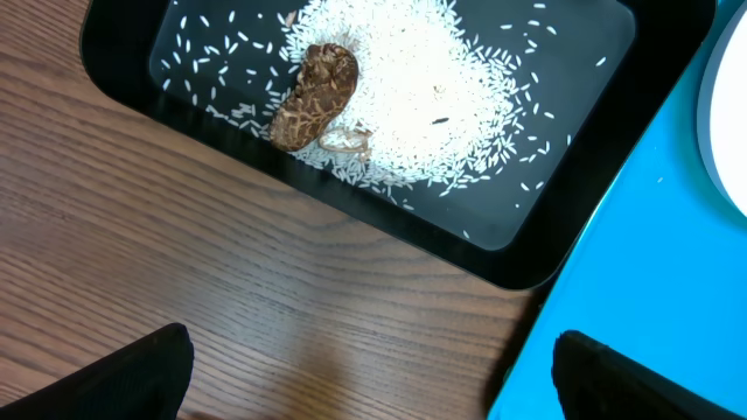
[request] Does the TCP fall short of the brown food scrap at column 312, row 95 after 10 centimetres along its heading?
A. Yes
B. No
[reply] A. Yes
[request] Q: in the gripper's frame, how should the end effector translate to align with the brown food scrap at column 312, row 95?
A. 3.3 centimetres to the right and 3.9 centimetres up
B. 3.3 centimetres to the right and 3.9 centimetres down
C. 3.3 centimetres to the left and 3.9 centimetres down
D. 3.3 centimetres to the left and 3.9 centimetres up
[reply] D. 3.3 centimetres to the left and 3.9 centimetres up
